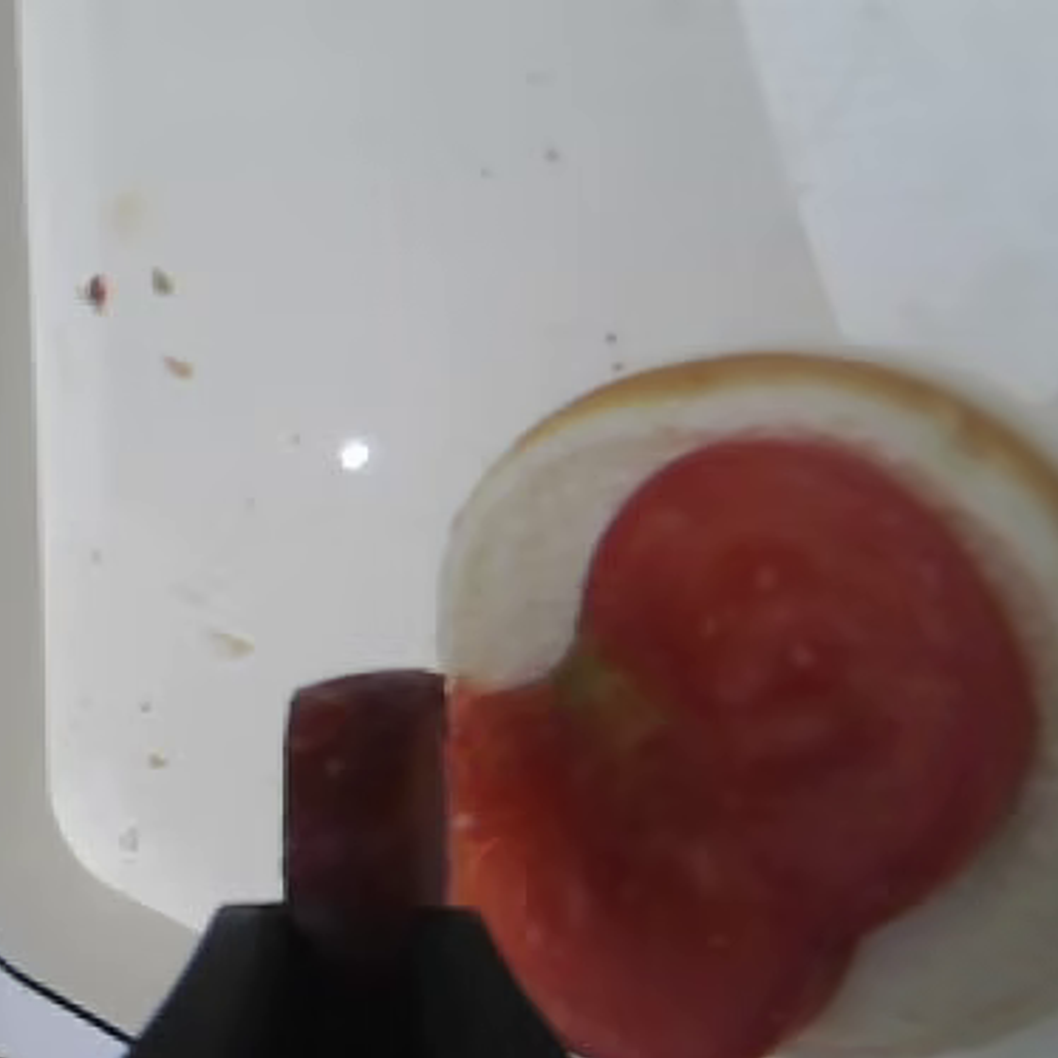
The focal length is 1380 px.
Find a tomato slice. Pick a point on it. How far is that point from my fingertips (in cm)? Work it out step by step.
Where the fingertips would meet: at (350, 1018), depth ~ 11.9 cm
Tomato slice: at (782, 734), depth ~ 16.1 cm
Forward = object depth - fingertip depth = 16.1 - 11.9 = 4.2 cm
Right of the fingertips ~ 5.0 cm
Down from the fingertips ~ -2.2 cm
Straight-line distance = sqrt(forward**2 + right**2 + down**2) = sqrt(4.2**2 + 5.0**2 + (-2.2)**2) = 6.9 cm
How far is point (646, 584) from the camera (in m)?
0.167
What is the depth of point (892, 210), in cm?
15.9
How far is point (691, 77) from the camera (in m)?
0.168
